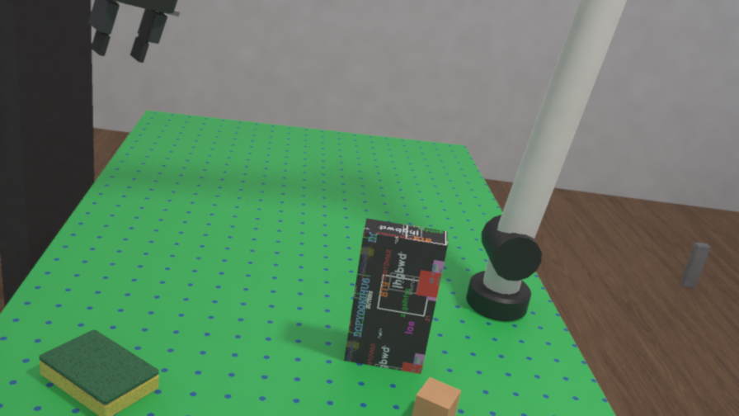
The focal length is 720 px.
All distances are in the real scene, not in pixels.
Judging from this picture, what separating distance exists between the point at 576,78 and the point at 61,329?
2.215ft

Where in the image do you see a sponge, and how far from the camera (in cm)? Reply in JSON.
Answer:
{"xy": [99, 373], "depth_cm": 73.7}

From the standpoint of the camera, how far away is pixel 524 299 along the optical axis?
98.2 centimetres

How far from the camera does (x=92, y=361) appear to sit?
752 millimetres

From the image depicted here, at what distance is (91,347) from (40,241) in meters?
1.50

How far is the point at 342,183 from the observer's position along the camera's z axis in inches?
53.25

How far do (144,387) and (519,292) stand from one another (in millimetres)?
510

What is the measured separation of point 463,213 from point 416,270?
1.723ft

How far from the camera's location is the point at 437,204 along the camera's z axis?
1.33 m

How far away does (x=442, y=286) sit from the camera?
1.05 metres

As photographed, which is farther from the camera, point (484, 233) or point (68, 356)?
point (484, 233)

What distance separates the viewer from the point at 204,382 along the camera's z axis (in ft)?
2.58

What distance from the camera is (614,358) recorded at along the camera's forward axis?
8.468 feet

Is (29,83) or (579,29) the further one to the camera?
(29,83)

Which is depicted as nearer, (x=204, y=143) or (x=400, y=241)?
(x=400, y=241)

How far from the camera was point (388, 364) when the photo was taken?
850mm

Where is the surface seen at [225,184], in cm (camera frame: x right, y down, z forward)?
(-25.5, -4.2, 127.4)

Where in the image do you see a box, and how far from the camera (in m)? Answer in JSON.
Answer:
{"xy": [395, 295], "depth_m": 0.812}

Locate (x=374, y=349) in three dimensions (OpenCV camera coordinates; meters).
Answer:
(0.006, 0.166, 0.844)
